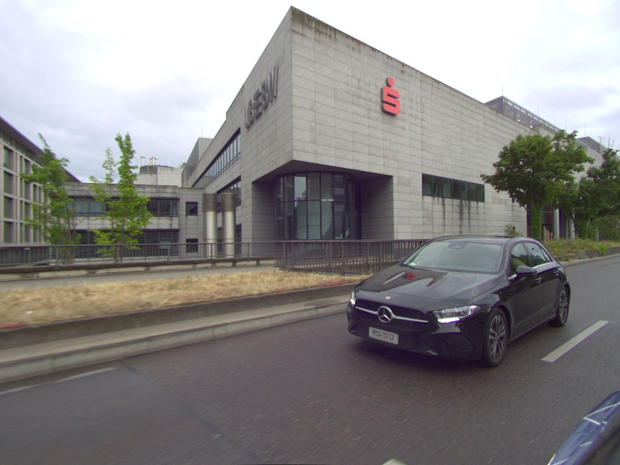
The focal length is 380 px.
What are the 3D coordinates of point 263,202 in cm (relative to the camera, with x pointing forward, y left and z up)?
(2726, 334, 205)

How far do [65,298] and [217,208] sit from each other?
49.6ft

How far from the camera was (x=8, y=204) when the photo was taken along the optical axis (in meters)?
57.4

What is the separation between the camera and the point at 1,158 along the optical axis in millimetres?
53796

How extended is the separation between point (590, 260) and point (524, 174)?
9.25 metres

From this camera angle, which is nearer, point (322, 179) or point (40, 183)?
point (40, 183)

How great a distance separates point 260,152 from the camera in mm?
24417

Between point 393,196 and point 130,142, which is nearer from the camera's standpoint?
point 130,142

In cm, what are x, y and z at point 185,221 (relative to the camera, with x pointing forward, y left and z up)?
(4723, 1567, 132)

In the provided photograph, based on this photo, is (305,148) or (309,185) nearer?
(305,148)

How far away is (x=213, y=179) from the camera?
42.0m

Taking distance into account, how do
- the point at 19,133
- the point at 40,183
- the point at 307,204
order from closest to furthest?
1. the point at 40,183
2. the point at 307,204
3. the point at 19,133

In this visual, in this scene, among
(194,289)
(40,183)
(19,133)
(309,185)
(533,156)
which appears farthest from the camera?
(19,133)

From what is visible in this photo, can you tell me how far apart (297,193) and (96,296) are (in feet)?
60.2

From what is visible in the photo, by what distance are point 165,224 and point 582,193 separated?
42589mm

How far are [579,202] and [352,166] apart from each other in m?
26.1

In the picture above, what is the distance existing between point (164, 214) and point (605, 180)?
4800cm

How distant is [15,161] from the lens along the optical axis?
59.7m

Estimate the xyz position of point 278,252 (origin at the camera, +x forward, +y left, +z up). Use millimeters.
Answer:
(13515, 1107, -673)

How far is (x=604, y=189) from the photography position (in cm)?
3574

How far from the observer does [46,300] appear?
6.28 m

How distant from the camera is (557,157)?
26128 mm

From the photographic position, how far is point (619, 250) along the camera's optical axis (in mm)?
25950
